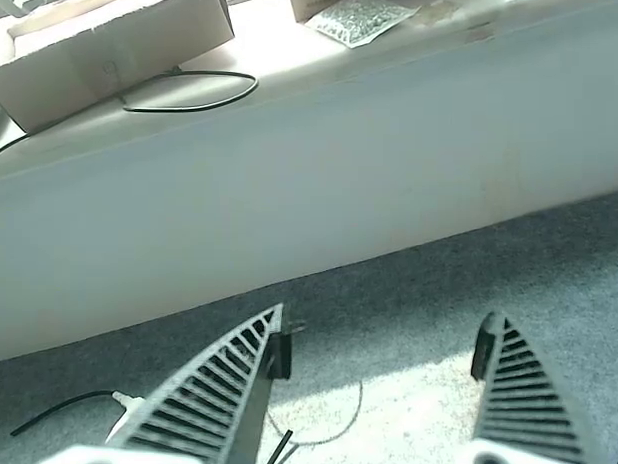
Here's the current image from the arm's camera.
Input: Could you estimate how far the cardboard box seen at [110, 38] is from the camera? Tell me briefly.
Output: Estimated at 325 mm.
Input: need distance the cardboard box seen at [110, 38] to the surface at [80, 434]
Tell me briefly.
Output: Around 375 mm, point to point.
Input: Checking: how far is the white wall seen at [321, 188] from my camera right now? Tell me briefly.
Output: Estimated at 441 mm.
Input: Am I right that the surface at [596, 83] is closer to the camera than the surface at [201, 94], or not? Yes or no?
Output: no
Input: Distance from camera: which is greater, the surface at [578, 18] or the surface at [340, 281]? Answer in a sentence.
Output: The surface at [340, 281] is the farther one.
Input: Please tell me the depth of the surface at [365, 340] as seen from the camera. Tell me briefly.
Output: Somewhere near 449 mm.
Input: does the camera sit more than 830 mm from the surface at [336, 348]
Yes or no?
Output: no
